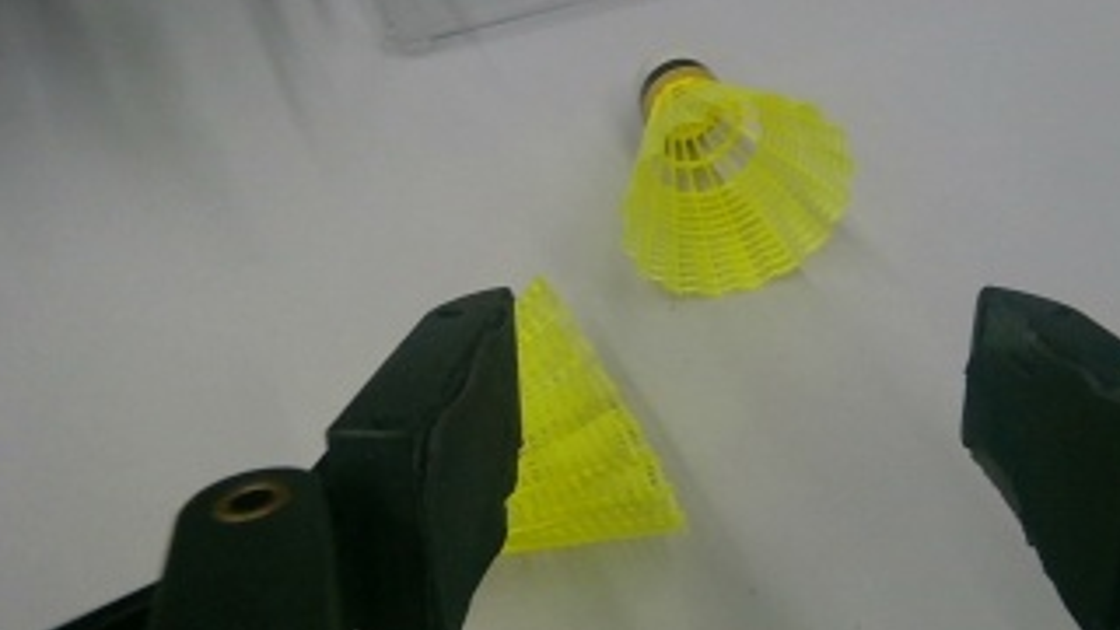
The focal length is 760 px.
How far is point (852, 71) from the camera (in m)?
0.281
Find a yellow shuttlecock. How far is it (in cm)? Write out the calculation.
Pixel: (743, 176)
Endpoints: (633, 168), (848, 202)
Apparent span = sqrt((848 - 633)^2 + (202 - 168)^2) = 218 px
Actual span ≈ 6.2 cm
Distance from the camera = focal length * actual span / apparent span = 760 * 6.2 / 218 = 21.6 cm
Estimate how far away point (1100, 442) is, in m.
0.074
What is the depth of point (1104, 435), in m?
0.073
